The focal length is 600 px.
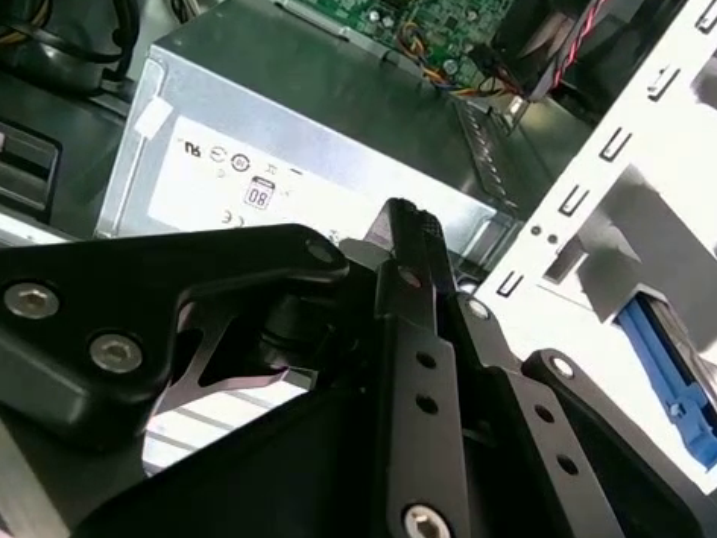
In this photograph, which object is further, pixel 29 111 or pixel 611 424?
pixel 29 111

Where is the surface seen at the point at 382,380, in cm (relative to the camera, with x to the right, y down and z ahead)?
(0.3, 1.6, 8.4)

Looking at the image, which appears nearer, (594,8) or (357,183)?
(594,8)

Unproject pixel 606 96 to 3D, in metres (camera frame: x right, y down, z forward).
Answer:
(0.078, -0.054, 0.189)

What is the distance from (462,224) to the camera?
222 mm

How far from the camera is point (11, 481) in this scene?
6.9 cm

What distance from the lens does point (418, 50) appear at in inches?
12.83

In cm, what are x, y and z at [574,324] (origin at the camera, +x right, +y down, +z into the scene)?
(15.9, 4.1, 44.0)

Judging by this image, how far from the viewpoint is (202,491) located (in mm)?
65

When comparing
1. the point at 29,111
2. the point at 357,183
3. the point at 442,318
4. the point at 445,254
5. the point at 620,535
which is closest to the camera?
the point at 620,535

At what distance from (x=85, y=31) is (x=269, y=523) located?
346 mm

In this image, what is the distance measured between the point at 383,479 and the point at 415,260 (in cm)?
6.9

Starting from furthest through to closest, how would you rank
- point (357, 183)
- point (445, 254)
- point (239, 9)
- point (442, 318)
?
point (239, 9) → point (357, 183) → point (445, 254) → point (442, 318)

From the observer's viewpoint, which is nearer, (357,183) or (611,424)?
(611,424)

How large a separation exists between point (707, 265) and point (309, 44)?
22.5 cm

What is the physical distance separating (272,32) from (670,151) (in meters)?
0.247

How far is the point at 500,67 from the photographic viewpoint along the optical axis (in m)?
0.235

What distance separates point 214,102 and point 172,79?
0.050ft

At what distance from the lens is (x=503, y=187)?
0.242 meters

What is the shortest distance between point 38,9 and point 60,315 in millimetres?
314

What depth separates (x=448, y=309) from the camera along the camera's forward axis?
12.2 centimetres

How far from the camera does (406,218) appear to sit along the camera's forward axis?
0.150m

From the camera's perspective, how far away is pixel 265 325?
0.366 feet
